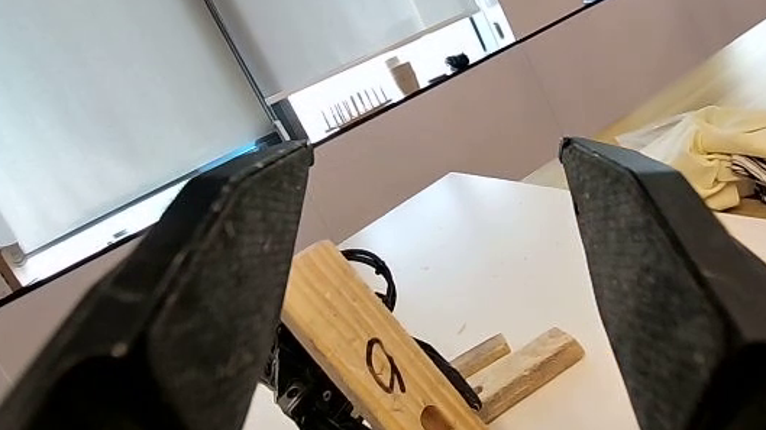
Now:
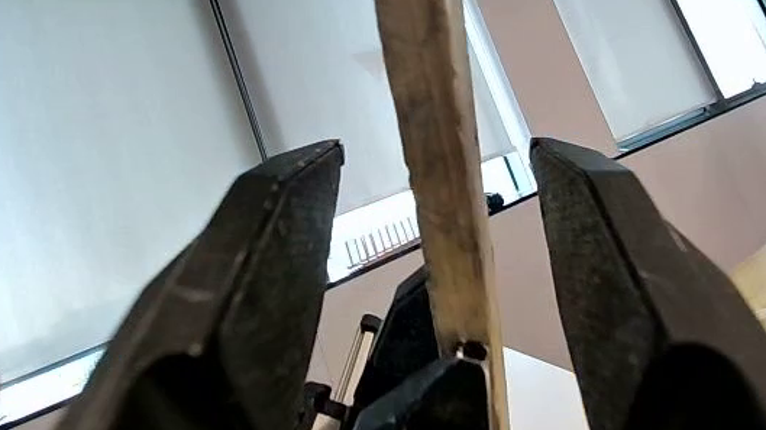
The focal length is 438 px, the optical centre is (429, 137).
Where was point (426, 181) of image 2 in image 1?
moved
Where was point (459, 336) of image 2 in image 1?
moved
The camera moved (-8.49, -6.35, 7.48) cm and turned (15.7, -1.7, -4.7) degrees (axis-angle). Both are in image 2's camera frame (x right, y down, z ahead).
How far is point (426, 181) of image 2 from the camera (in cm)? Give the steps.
Same point in image 1: it moved, so can't triangulate
Depth by eye ≈ 9.7 cm
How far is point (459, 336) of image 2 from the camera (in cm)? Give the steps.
Same point in image 1: it moved, so can't triangulate
Depth by eye ≈ 9.8 cm
